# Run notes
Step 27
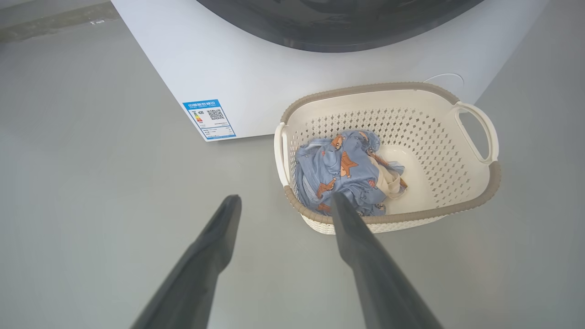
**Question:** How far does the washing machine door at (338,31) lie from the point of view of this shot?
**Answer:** 27.1 cm

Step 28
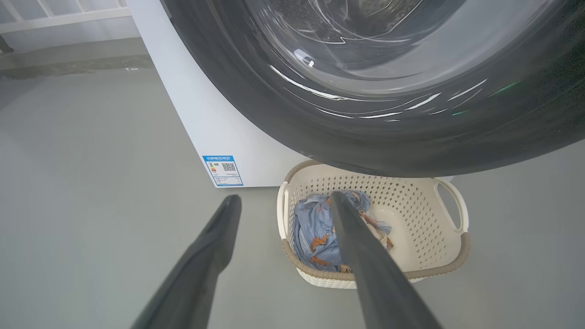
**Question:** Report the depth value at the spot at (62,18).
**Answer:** 92.2 cm

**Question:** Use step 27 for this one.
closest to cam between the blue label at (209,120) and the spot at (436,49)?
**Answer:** the spot at (436,49)

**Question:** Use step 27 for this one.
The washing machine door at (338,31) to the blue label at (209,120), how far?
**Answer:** 27.7 cm

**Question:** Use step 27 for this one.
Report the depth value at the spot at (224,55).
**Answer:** 31.8 cm

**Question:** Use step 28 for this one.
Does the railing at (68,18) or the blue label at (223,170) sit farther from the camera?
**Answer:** the railing

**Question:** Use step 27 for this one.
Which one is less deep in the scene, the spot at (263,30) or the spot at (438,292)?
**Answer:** the spot at (263,30)

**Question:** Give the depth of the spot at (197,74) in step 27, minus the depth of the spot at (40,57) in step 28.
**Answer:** -68.5 cm

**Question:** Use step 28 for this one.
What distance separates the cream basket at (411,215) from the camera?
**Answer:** 45.6 cm

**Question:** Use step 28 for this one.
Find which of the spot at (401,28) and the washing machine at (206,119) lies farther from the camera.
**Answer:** the washing machine at (206,119)

